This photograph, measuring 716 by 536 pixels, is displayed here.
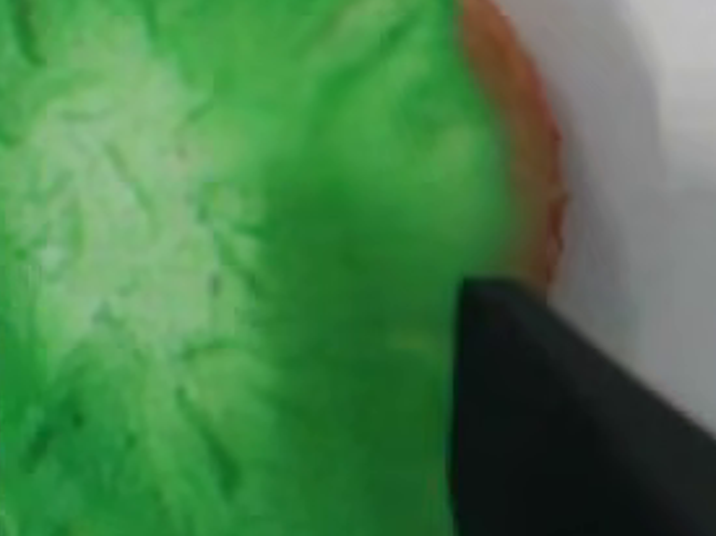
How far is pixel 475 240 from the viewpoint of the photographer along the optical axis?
0.493 ft

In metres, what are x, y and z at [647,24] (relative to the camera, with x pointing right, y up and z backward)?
(0.038, 0.032, -0.170)

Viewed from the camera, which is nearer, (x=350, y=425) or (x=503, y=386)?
(x=503, y=386)

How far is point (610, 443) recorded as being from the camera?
91 mm

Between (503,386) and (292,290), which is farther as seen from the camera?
(292,290)

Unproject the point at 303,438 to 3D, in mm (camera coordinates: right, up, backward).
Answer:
(-7, -20, -153)

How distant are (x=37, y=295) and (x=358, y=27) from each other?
0.182 feet

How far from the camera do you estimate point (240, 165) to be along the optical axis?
153 millimetres

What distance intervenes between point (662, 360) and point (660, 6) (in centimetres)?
4.8

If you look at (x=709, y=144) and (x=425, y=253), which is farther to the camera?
(x=709, y=144)

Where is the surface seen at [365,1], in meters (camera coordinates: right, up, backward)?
(0.001, 0.031, -0.149)

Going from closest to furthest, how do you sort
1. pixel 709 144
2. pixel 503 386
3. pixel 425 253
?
pixel 503 386, pixel 425 253, pixel 709 144

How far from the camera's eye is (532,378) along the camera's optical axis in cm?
10.1

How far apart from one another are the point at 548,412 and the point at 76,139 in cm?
8.6

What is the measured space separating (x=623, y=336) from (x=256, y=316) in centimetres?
5.6

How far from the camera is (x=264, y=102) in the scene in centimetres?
15.2

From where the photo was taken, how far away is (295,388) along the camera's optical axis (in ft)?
0.500

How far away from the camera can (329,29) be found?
0.492ft

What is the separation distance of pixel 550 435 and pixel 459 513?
3.0cm

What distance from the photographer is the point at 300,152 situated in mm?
151

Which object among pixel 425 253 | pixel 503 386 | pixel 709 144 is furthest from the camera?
pixel 709 144

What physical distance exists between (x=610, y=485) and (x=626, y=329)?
0.098 metres

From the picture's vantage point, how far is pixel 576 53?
0.174m
